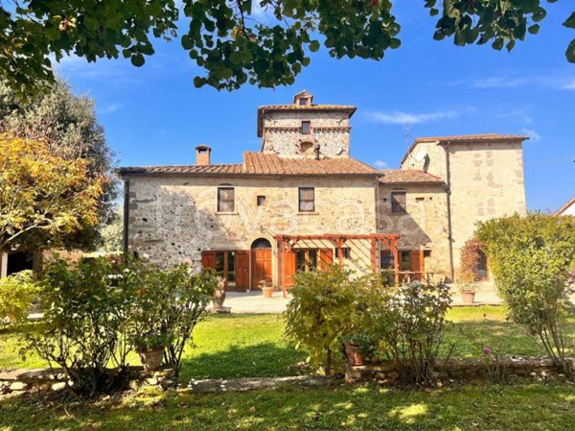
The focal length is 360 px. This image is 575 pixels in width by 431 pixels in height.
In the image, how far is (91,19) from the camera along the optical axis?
2291 mm

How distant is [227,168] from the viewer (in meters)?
19.7

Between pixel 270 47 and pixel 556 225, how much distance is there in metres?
9.09

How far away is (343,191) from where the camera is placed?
62.6 ft

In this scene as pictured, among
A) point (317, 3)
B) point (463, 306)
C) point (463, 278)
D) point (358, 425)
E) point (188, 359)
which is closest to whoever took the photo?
point (317, 3)

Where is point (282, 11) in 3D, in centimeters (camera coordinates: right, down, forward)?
(-4, -161, 287)

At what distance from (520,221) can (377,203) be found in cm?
1043

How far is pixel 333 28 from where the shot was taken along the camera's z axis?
9.34 feet

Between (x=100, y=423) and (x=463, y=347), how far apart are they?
18.6 ft

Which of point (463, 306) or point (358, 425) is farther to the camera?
point (463, 306)

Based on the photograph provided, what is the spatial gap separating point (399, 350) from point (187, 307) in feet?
8.92

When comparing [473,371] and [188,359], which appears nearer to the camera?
[473,371]

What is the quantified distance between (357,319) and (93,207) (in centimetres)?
1018

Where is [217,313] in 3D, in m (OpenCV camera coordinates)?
(-2.13, 2.96, 11.02)

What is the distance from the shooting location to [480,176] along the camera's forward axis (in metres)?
20.6

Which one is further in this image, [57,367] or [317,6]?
[57,367]

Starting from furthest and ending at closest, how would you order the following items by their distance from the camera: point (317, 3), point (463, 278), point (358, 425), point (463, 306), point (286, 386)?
point (463, 278) > point (463, 306) > point (286, 386) > point (358, 425) > point (317, 3)

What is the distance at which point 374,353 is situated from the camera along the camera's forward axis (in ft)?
14.5

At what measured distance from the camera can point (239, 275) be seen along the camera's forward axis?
18172mm

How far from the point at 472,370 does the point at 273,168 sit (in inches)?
617

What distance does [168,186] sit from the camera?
59.4 feet

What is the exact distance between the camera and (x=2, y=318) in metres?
5.30

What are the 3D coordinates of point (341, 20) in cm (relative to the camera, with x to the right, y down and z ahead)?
(41, -148, 277)
